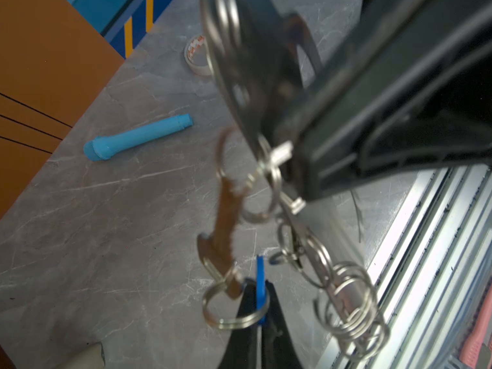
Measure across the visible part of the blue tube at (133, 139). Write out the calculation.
Real size ≈ 23.3 cm
Opposite edges: (84, 152), (192, 124)
Size in the image = √((192 − 84)² + (152 − 124)²) = 112 px
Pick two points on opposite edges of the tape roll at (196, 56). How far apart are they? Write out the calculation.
Real size ≈ 9.4 cm
Opposite edges: (192, 38), (199, 76)
Size in the image = √((199 − 192)² + (76 − 38)²) = 39 px
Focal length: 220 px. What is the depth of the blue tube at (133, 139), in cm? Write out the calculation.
Distance = focal length × real size / size in the image = 220 × 23.3 / 112 = 45.8 cm
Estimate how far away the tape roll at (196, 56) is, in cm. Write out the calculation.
Distance = focal length × real size / size in the image = 220 × 9.4 / 39 = 53.0 cm
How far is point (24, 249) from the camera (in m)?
0.476
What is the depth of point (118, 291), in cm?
42.8
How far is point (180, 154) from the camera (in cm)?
47.6
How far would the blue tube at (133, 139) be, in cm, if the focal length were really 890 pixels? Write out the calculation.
Distance = focal length × real size / size in the image = 890 × 23.3 / 112 = 185.2 cm
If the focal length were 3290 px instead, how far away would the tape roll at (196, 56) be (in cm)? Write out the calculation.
Distance = focal length × real size / size in the image = 3290 × 9.4 / 39 = 793.0 cm
